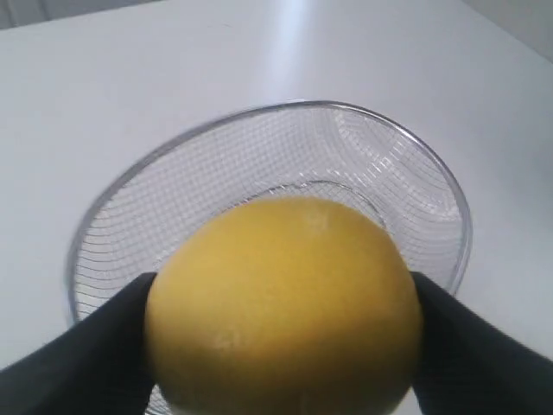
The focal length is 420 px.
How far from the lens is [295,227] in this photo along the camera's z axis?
93mm

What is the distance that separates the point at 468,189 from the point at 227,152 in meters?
0.26

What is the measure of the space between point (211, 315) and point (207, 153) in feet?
0.93

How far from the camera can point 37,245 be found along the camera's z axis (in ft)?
1.09

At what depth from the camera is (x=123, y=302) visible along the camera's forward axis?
96mm

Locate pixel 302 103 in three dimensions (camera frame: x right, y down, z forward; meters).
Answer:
(0.024, -0.076, 0.381)

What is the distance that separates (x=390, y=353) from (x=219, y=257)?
0.129 feet

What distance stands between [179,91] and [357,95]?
0.21 metres

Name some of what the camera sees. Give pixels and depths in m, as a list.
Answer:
- basket [432,165]: 0.365 m
- lemon [281,303]: 0.082 m

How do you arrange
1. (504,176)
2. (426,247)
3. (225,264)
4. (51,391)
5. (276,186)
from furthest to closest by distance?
(504,176) → (276,186) → (426,247) → (225,264) → (51,391)

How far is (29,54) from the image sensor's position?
468 millimetres

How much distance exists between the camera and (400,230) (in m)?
0.38

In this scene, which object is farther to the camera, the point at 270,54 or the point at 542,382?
the point at 270,54

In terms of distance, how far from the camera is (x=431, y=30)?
67.0 centimetres

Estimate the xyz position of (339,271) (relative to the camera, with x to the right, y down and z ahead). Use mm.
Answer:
(13, 17, 87)

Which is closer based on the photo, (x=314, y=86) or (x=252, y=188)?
(x=252, y=188)

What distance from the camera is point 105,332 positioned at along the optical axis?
0.277 feet

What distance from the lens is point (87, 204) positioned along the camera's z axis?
1.191ft
